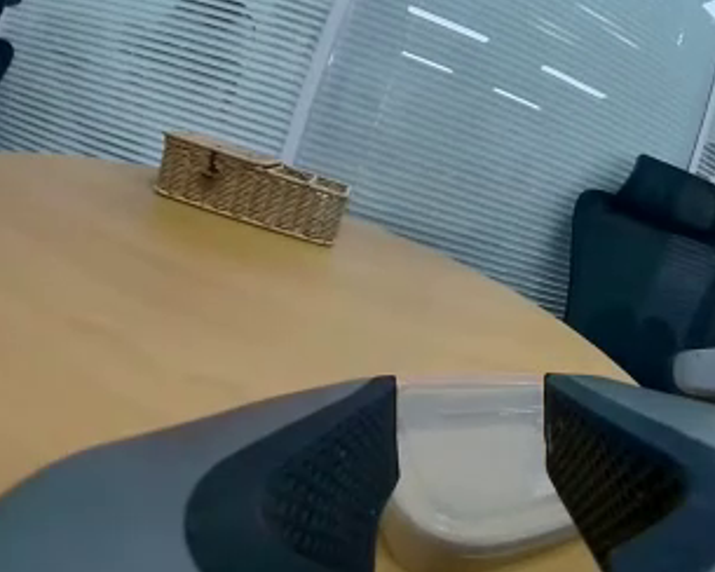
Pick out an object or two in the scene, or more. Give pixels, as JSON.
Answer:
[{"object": "tray", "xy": [474, 472]}]

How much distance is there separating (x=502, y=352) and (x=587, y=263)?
1.853 feet

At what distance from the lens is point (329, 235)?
2.023ft

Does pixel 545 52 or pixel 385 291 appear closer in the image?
pixel 385 291

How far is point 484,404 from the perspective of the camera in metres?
0.255

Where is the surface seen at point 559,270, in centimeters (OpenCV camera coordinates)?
(56.6, -2.6, 90.4)

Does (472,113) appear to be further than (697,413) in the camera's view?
Yes

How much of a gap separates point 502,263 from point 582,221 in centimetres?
24.8

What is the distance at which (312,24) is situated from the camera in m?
0.726

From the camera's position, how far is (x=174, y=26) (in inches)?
29.91

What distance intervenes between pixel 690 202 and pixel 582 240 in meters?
0.351

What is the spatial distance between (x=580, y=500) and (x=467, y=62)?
903mm

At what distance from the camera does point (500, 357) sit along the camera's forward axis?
0.407m

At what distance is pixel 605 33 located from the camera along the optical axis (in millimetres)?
632

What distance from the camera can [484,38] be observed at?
69.2 centimetres

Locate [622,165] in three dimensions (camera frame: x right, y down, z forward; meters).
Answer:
(0.740, -0.326, 0.770)

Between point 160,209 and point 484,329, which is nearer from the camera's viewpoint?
point 484,329

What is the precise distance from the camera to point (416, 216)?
0.880m
